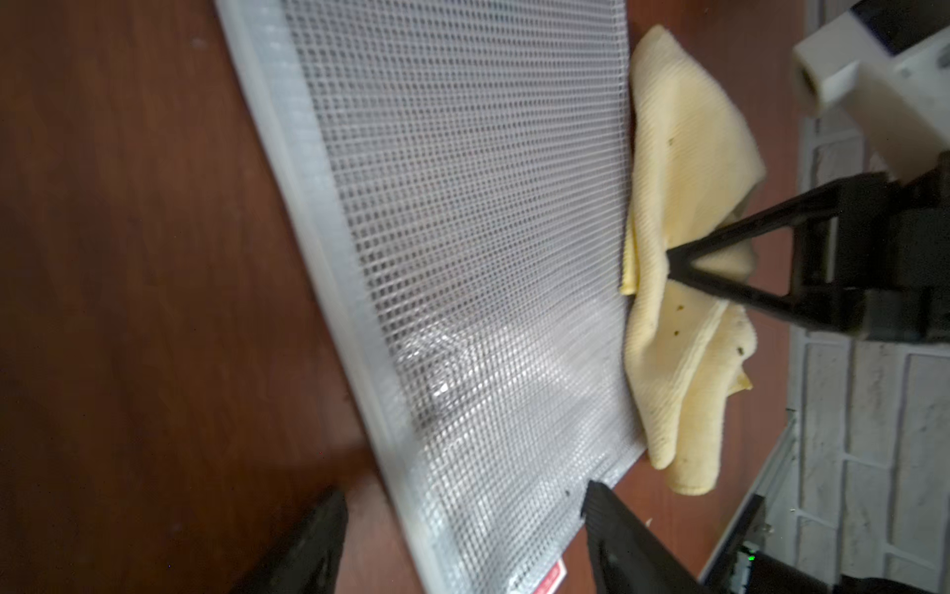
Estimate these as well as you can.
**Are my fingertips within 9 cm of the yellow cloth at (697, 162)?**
Nope.

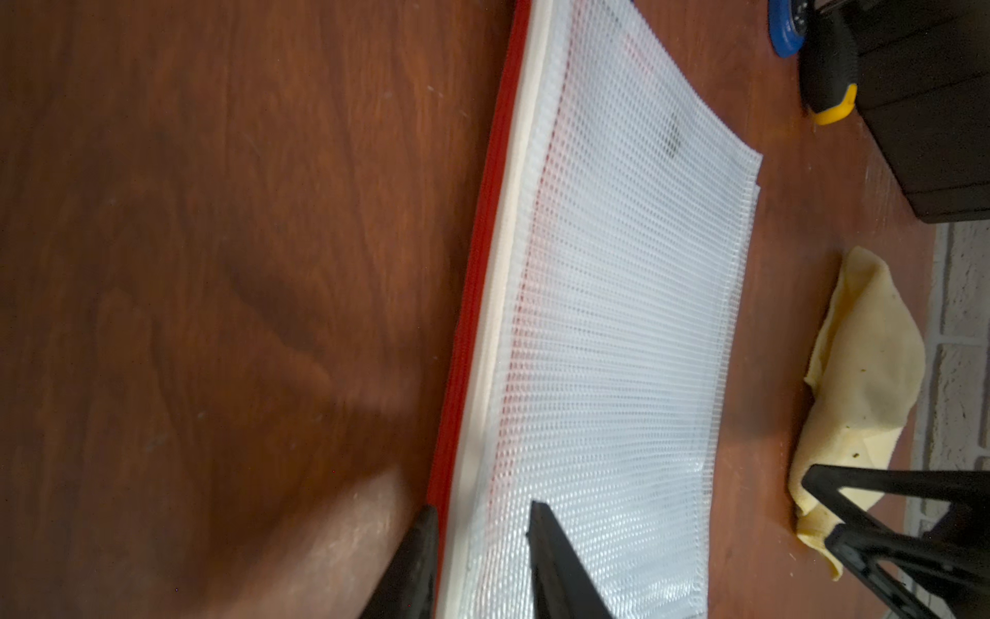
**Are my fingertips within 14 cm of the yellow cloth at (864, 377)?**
Nope.

